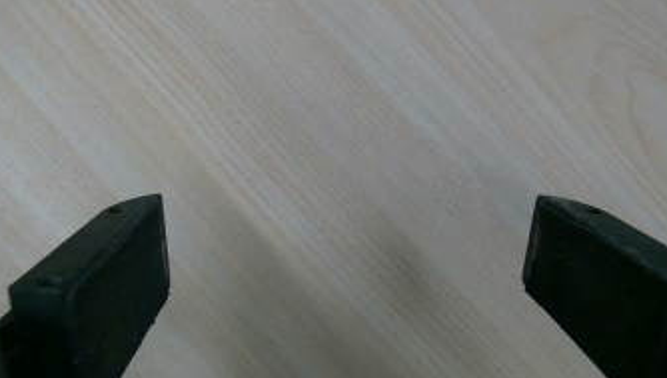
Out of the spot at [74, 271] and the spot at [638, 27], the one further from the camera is the spot at [638, 27].
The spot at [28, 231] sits 0.117 metres from the camera.
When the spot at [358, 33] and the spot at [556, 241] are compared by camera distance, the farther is the spot at [358, 33].
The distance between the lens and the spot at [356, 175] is 0.132 metres.
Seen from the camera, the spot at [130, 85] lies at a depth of 0.127 metres.
